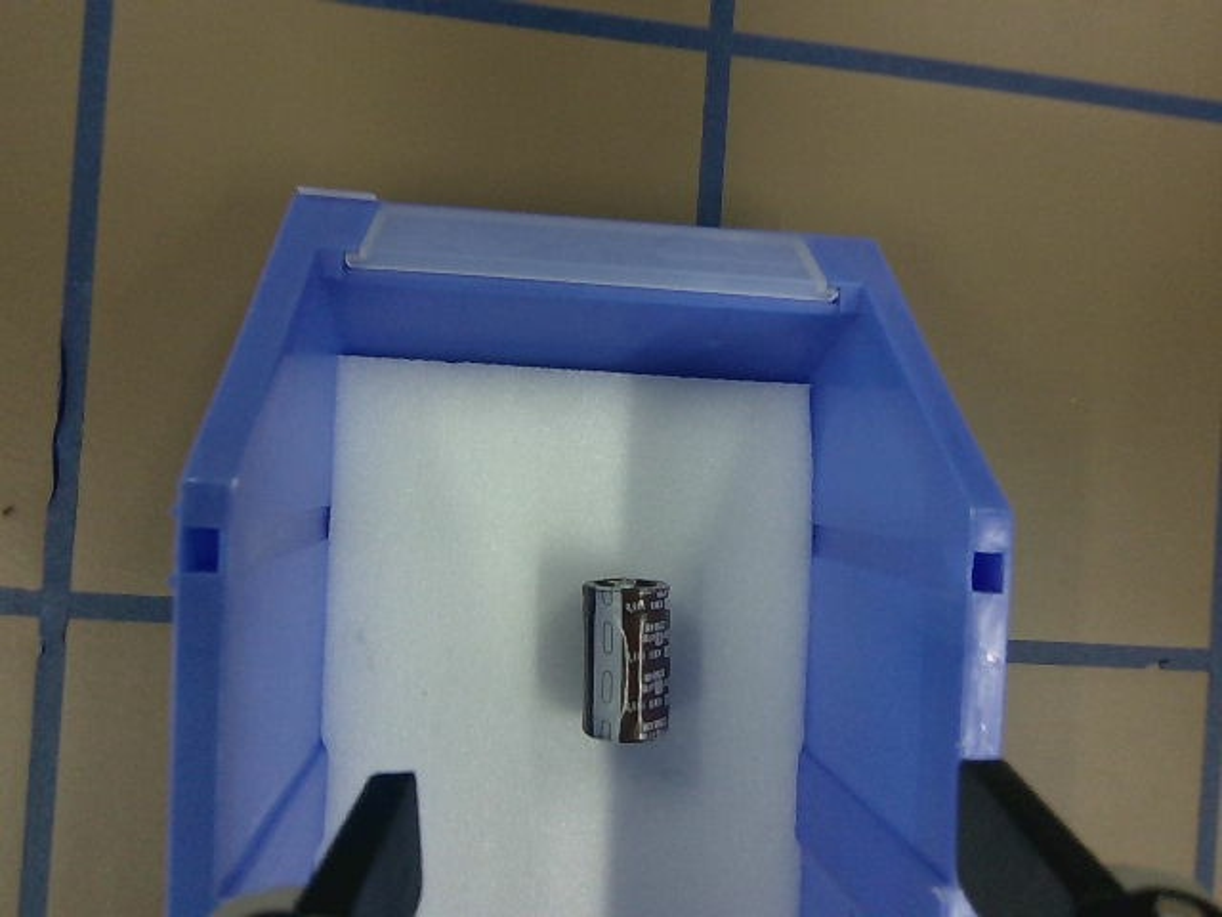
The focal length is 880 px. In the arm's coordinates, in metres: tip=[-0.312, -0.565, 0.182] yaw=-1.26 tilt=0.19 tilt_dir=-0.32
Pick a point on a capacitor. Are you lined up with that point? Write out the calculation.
Capacitor: pixel (625, 612)
Spot straight below the gripper: (605, 657)
Gap right in the picture ≈ 0.007 m
Gap up in the picture ≈ 0.016 m
Picture right, in the arm's axes = (cos(yaw), sin(yaw)) = (cos(-1.26), sin(-1.26)) = (0.306, -0.952)
Picture up, in the arm's axes = (-sin(yaw), cos(yaw)) = (0.952, 0.306)
Move = gap right × picture right + gap up × picture up = 0.007 × (0.306, -0.952) + 0.016 × (0.952, 0.306) = (0.017, -0.002) m
Target = tip + move = (-0.312, -0.565) + (0.017, -0.002) = (-0.295, -0.567) m
Length of the move = √(0.017² + (-0.002)²) = 0.017 m
Lined up (within 0.02 m)? 0.017 < 0.02, so yes
